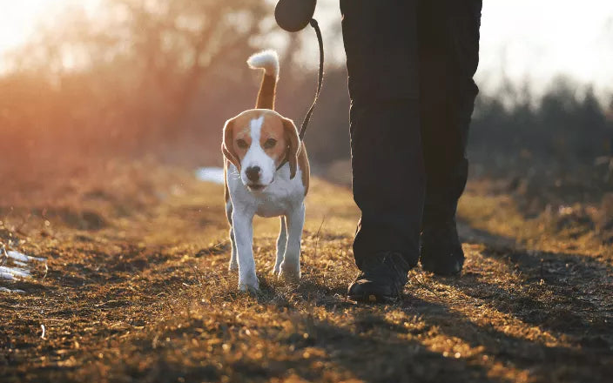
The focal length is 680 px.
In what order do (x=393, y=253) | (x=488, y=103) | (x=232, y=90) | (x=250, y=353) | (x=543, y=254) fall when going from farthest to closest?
(x=232, y=90) > (x=488, y=103) > (x=543, y=254) > (x=393, y=253) > (x=250, y=353)

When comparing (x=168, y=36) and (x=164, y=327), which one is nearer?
(x=164, y=327)

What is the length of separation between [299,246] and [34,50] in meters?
14.8

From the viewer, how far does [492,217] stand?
968cm

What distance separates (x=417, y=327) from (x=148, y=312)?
1.32 metres

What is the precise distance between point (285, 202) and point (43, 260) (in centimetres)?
182

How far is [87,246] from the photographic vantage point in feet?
18.1

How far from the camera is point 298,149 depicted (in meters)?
3.74

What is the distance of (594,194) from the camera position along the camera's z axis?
30.2ft

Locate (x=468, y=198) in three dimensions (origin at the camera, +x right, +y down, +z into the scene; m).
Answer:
(3.07, 0.12, 12.89)

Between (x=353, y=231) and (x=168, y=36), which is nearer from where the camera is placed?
(x=353, y=231)

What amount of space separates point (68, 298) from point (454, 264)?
213 cm

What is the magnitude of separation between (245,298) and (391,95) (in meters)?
1.16

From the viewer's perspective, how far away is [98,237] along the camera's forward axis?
22.0ft

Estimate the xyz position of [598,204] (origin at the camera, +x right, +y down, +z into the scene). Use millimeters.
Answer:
(3597, 155, 8401)

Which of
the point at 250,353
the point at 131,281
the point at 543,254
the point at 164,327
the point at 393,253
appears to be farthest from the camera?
the point at 543,254

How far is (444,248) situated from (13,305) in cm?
231

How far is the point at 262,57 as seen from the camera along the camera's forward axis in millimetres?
4546

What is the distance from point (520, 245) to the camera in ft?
21.0

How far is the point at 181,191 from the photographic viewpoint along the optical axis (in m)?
15.5

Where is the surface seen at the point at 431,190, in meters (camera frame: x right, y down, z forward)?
(0.73, -0.01, 3.99)

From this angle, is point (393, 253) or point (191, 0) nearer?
point (393, 253)

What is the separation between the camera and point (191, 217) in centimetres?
982
